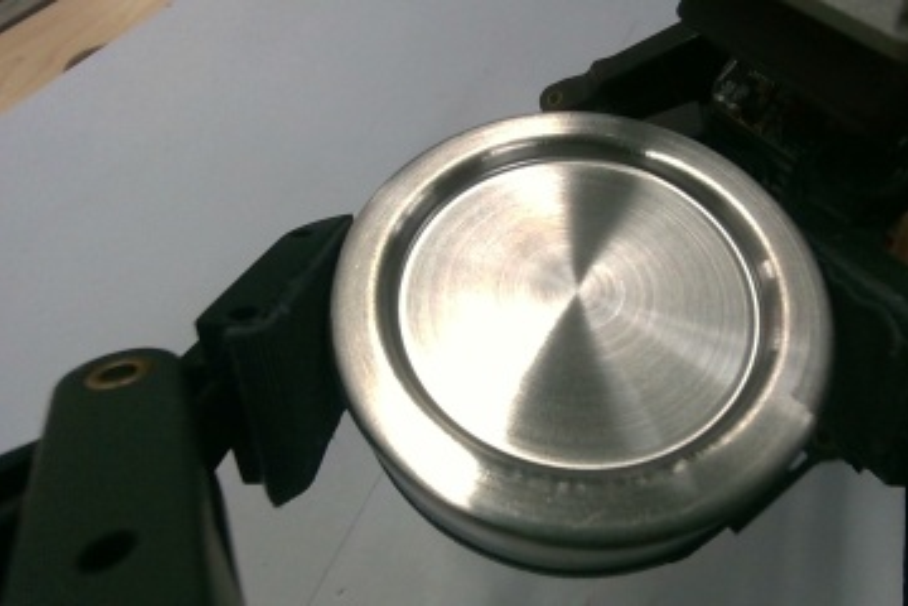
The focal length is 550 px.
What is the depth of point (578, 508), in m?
0.065
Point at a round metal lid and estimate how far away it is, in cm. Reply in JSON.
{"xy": [581, 319], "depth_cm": 8.0}
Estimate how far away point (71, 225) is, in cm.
26.7
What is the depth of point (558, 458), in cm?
7.1
